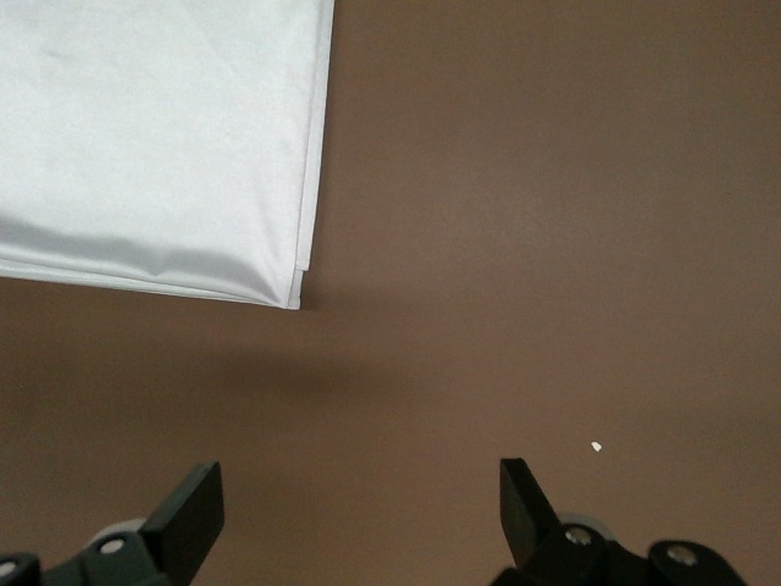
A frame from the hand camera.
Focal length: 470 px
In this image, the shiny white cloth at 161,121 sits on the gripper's left.
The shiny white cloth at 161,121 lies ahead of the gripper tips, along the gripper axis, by 12.0in.
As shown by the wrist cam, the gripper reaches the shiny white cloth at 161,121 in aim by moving up.
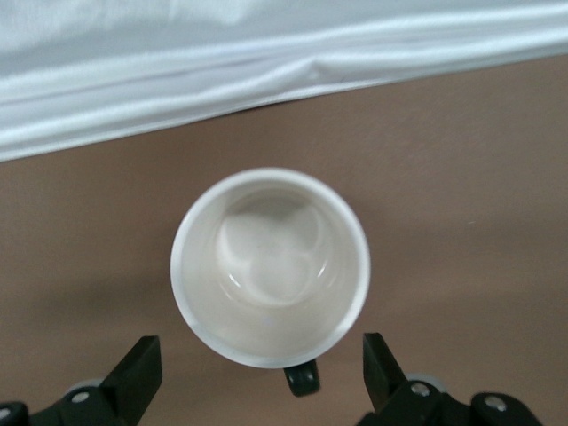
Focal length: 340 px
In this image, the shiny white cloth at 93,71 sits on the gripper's left.
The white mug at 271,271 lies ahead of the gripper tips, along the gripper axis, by 3.1in.
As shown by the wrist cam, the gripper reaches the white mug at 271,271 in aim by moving up.
